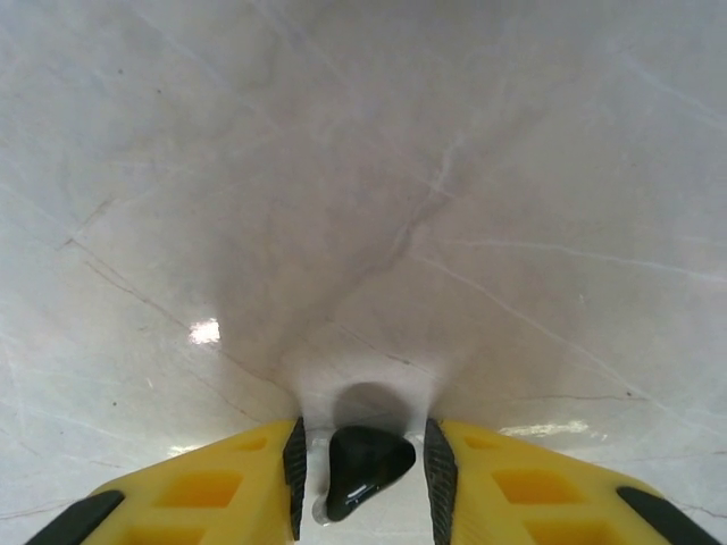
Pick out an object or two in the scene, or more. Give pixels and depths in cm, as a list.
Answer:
- black earbud (361, 470): 8.5 cm

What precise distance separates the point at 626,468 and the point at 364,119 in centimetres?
8.9

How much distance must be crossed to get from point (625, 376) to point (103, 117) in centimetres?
9.7

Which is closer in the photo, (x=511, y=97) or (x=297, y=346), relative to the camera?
(x=511, y=97)

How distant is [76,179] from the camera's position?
69 mm

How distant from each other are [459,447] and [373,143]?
5.1 centimetres

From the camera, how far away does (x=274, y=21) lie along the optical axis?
57 millimetres

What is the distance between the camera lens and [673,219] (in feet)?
0.220

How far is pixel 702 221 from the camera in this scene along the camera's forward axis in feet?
0.220

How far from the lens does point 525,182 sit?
6.6 centimetres

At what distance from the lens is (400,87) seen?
0.060 meters

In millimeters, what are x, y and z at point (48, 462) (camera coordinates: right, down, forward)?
(-71, 43, 101)

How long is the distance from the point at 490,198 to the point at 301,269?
0.032m

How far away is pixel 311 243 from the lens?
7.2cm

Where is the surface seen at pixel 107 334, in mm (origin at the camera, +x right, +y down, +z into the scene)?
(-47, 11, 83)

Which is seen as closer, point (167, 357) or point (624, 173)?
point (624, 173)

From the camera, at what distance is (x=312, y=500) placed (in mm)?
103
